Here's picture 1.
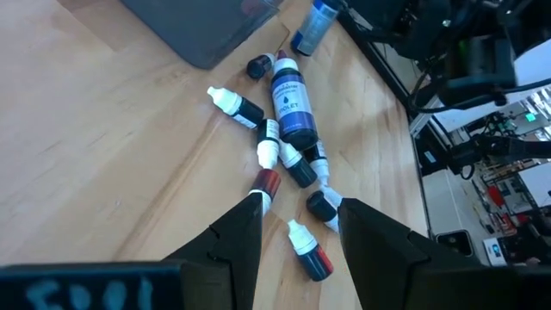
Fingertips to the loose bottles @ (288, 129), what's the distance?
13.7 centimetres
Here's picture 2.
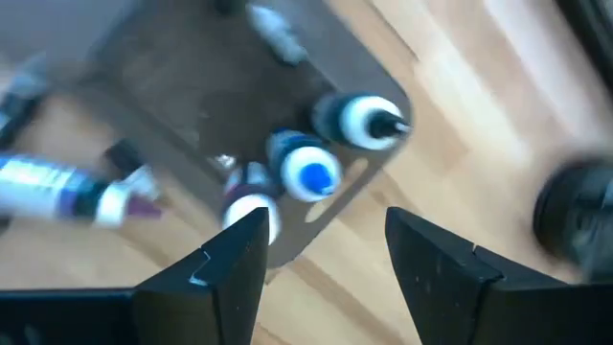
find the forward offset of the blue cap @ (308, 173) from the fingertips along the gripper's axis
6.9 centimetres
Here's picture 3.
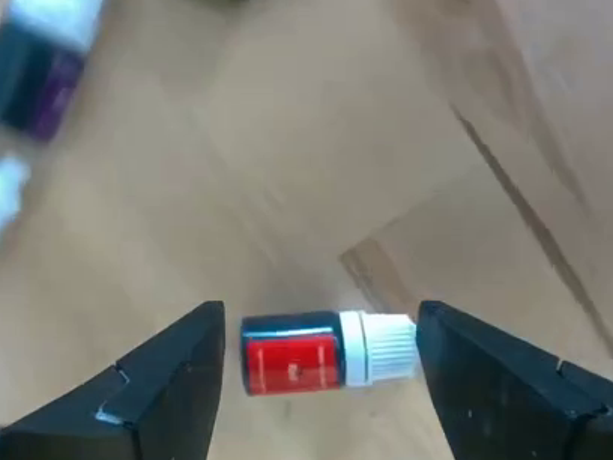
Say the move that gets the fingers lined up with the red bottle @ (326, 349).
0.1 centimetres left, 0.7 centimetres down
